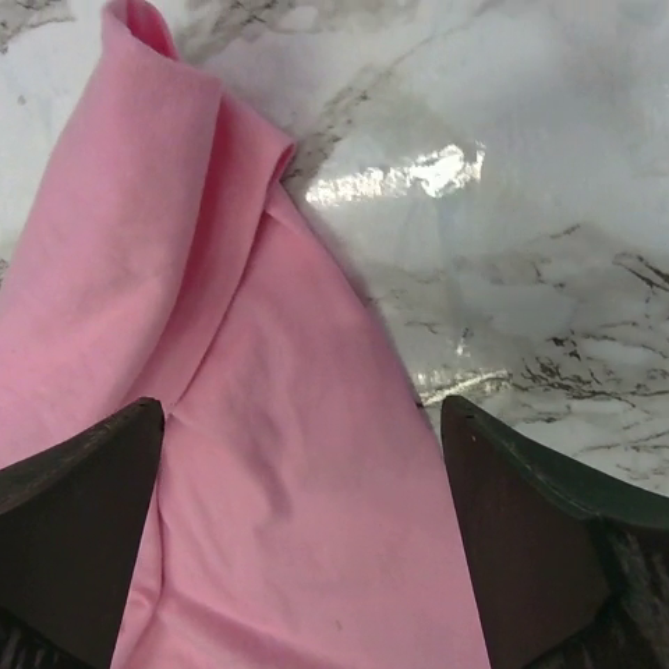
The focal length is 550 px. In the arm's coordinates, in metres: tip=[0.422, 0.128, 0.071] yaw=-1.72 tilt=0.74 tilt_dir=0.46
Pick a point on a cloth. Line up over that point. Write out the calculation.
Cloth: pixel (170, 279)
Where the gripper would land: (372, 355)
Offset right in the picture ≈ -0.060 m
Offset up in the picture ≈ 0.028 m
Picture right, in the arm's axes = (cos(yaw), sin(yaw)) = (cos(-1.72), sin(-1.72)) = (-0.149, -0.989)
Picture up, in the arm's axes = (-sin(yaw), cos(yaw)) = (0.989, -0.149)
Move = offset right × picture right + offset up × picture up = -0.060 × (-0.149, -0.989) + 0.028 × (0.989, -0.149) = (0.037, 0.055) m
New position = tip + move = (0.422, 0.128) + (0.037, 0.055) = (0.459, 0.183) m
Distance to move = √(0.037² + 0.055²) = 0.066 m
Lined up before moving (within 0.02 m)? 0.066 ≥ 0.02, so no
